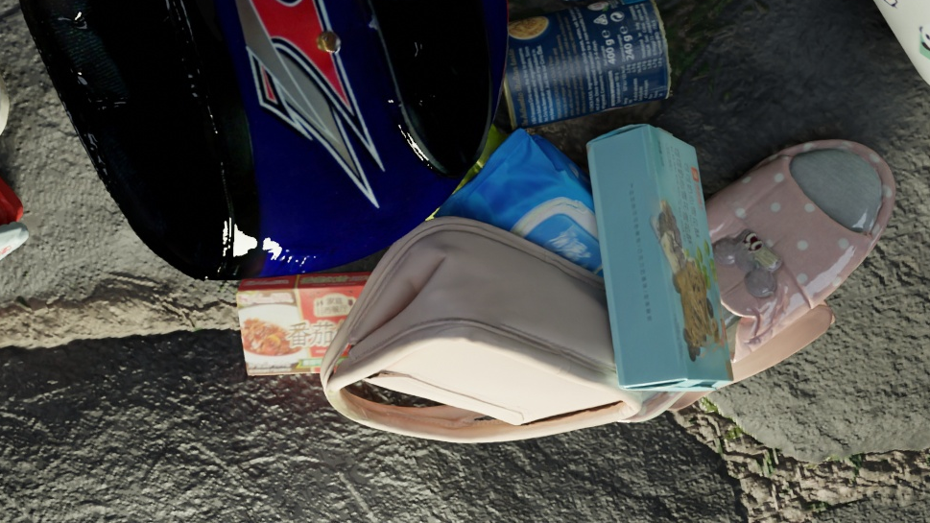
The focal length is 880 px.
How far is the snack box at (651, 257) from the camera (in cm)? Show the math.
Opposite edges: (637, 124), (678, 391)
Actual span ≈ 18.3 cm
Span in the image = √((678 − 637)² + (391 − 124)²) = 270 px
Depth = focal length × actual span / span in the image = 880 × 18.3 / 270 = 59.6 cm
